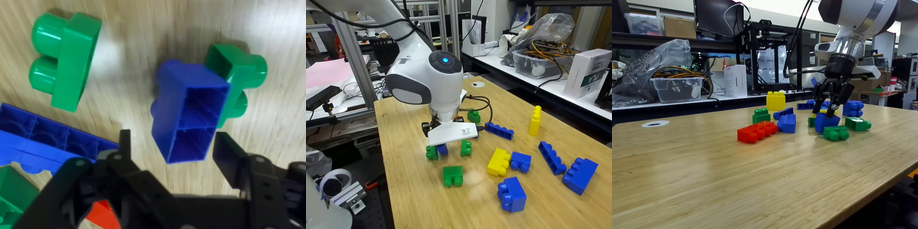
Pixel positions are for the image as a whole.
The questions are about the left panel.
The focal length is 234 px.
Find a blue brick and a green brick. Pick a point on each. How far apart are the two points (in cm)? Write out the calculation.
Blue brick: pixel (168, 106), depth ≈ 16.2 cm
Green brick: pixel (235, 79), depth ≈ 15.8 cm
Difference in the image plane ≈ 4.8 cm
Depth difference = 16.2 - 15.8 = 0.4 cm
Straight-line distance = sqrt(difference in the image plane^2 + depth difference^2) = sqrt(4.8^2 + 0.4^2) = 4.8 cm
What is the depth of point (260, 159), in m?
0.123
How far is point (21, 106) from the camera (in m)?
0.217
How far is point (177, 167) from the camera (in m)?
0.288
